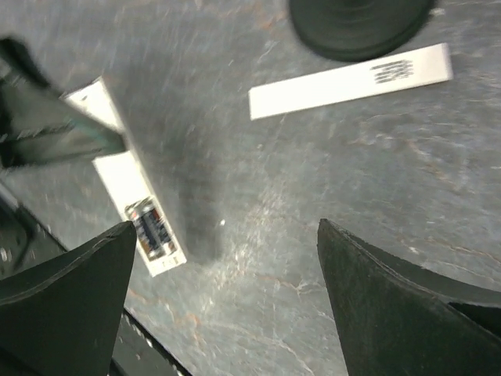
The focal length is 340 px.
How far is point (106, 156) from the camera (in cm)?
24.4
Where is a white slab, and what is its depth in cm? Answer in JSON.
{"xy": [416, 68], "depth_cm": 24.8}
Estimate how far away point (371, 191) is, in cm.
25.4
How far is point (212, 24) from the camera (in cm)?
33.1
